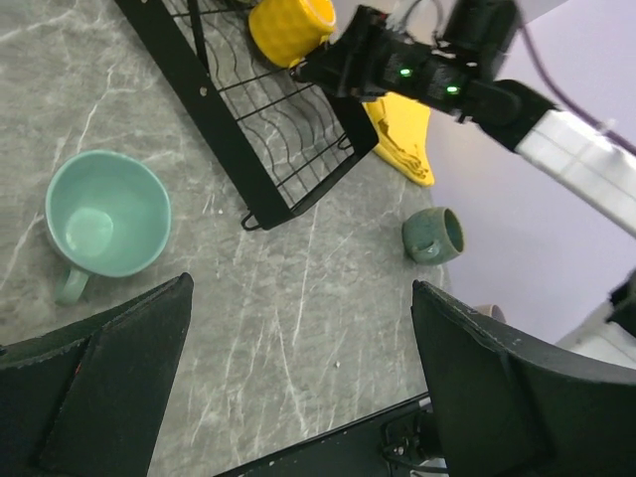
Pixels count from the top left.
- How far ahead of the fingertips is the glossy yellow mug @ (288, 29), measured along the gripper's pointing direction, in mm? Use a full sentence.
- Moving straight along its axis, the tool tip reaches the level of the glossy yellow mug @ (288, 29) after 428 mm.
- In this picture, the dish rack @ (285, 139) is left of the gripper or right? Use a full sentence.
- Relative to the gripper, the dish rack is on the left.
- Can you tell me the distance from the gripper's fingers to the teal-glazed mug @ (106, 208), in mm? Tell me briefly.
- Distance from the fingertips to the teal-glazed mug @ (106, 208): 247 mm.
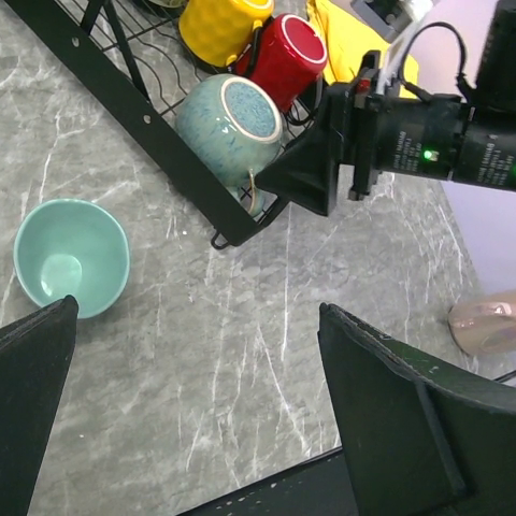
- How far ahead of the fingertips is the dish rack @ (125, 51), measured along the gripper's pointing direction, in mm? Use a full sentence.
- Moving straight along its axis, the tool tip reaches the level of the dish rack @ (125, 51) after 302 mm.
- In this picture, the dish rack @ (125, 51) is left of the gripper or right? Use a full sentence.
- Relative to the gripper, the dish rack @ (125, 51) is on the left.
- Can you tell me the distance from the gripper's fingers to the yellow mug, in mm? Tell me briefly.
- Distance from the fingertips to the yellow mug: 436 mm.
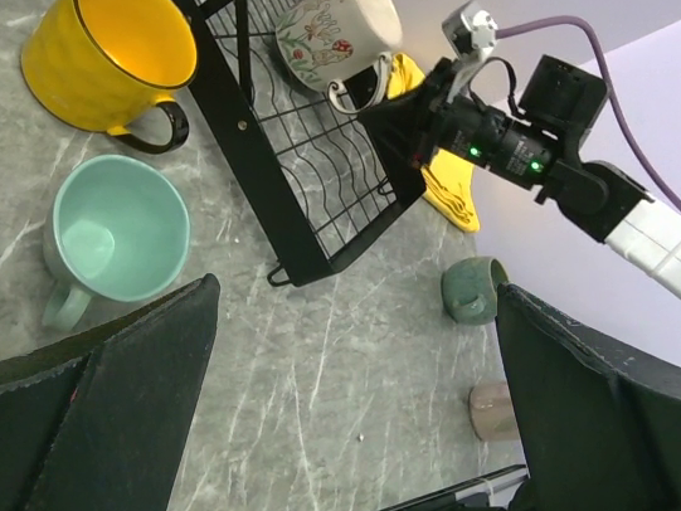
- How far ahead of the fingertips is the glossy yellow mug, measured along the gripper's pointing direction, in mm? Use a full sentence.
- Moving straight along its axis, the tool tip reaches the level of the glossy yellow mug after 193 mm.
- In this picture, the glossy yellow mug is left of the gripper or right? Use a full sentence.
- Relative to the gripper, the glossy yellow mug is on the left.
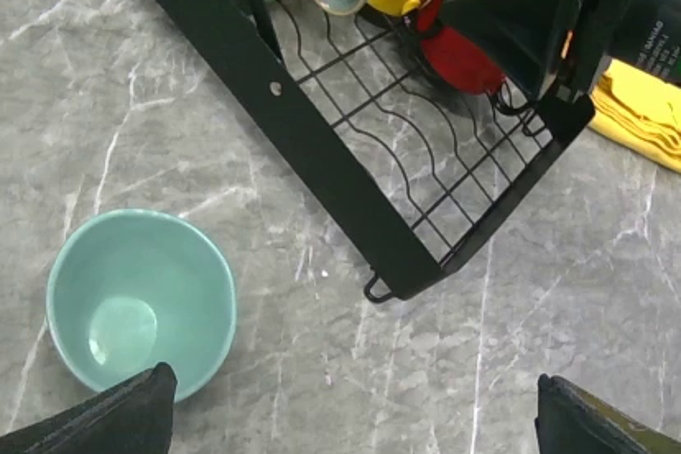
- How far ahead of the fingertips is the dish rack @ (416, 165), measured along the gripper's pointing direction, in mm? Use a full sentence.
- Moving straight along its axis, the tool tip reaches the level of the dish rack after 335 mm.
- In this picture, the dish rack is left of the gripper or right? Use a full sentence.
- Relative to the gripper, the dish rack is on the right.
